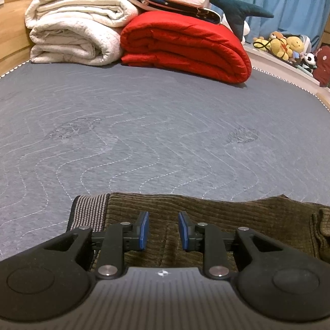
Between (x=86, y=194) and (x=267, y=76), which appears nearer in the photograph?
(x=86, y=194)

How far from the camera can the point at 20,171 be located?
289mm

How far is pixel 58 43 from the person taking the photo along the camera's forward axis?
2.133ft

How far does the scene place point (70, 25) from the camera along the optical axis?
1.871 feet

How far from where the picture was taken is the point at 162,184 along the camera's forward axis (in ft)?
1.063

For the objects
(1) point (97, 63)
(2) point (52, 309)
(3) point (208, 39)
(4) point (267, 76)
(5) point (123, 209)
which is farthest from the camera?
(4) point (267, 76)

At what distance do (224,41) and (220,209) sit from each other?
688 mm

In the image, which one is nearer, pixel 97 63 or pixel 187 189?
pixel 187 189

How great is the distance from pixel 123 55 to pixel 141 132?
0.556 metres

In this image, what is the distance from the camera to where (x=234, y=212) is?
0.702 feet

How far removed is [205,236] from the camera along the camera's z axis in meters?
0.089

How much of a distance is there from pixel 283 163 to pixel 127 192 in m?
0.393

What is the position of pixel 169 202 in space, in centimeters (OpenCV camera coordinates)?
(0.5, 4.2, 21.0)

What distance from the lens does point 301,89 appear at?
1.113 m

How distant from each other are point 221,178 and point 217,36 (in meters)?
0.591

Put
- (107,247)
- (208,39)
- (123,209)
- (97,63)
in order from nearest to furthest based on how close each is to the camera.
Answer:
(107,247), (123,209), (208,39), (97,63)

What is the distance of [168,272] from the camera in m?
0.059

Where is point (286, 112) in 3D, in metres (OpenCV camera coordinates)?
(0.526, -0.233, 0.673)

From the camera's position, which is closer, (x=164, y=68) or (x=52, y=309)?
(x=52, y=309)

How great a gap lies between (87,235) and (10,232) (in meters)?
0.252

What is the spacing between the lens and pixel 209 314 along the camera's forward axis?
0.131 feet

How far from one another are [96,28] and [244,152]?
2.471ft

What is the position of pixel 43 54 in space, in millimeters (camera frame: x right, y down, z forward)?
(-629, -579, 698)
